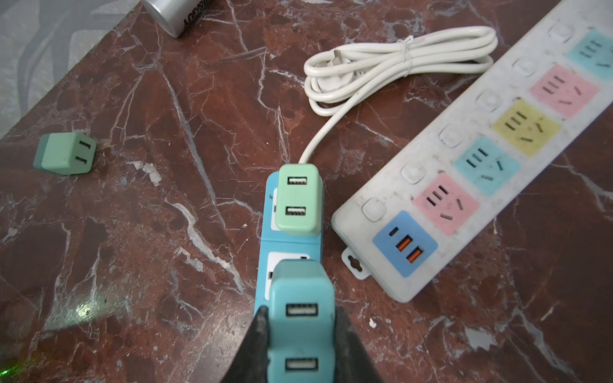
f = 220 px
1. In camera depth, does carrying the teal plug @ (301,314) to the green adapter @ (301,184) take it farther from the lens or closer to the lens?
farther
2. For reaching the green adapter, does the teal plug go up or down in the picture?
up
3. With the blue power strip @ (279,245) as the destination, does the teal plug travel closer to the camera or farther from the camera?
farther
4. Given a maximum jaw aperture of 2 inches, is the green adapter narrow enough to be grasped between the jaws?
yes
